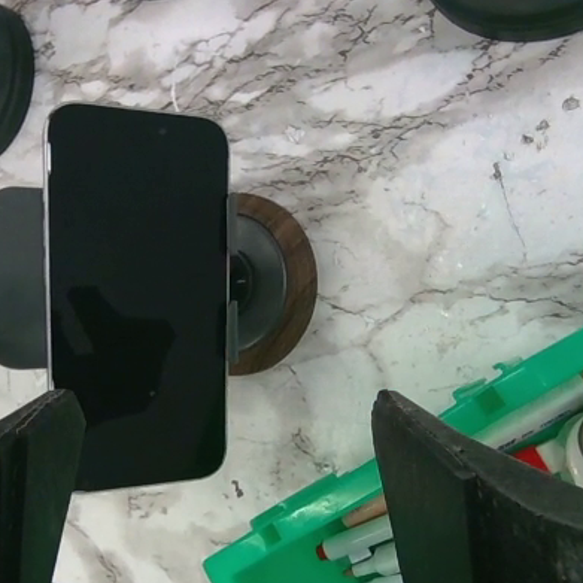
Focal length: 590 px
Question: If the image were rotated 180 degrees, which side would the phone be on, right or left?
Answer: right

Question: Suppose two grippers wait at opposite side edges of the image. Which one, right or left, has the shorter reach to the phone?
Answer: left

